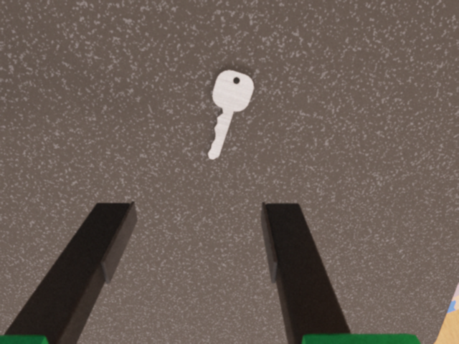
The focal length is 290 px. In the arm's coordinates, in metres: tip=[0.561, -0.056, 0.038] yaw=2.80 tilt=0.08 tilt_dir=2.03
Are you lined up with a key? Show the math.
Key: pixel (229, 103)
Going straight down, the gripper lands at: (201, 138)
Error right in the picture ≈ 0.017 m
Error up in the picture ≈ 0.022 m
Picture right, in the arm's axes = (cos(yaw), sin(yaw)) = (cos(2.80), sin(2.80)) = (-0.942, 0.335)
Picture up, in the arm's axes = (-sin(yaw), cos(yaw)) = (-0.335, -0.942)
Move = error right * picture right + error up * picture up = 0.017 * (-0.942, 0.335) + 0.022 * (-0.335, -0.942) = (-0.023, -0.015) m
Goal = tip + move = (0.561, -0.056) + (-0.023, -0.015) = (0.538, -0.071) m
Length of the move = sqrt((-0.023)^2 + (-0.015)^2) = 0.027 m
Lined up (within 0.02 m)? 0.027 >= 0.02, so no
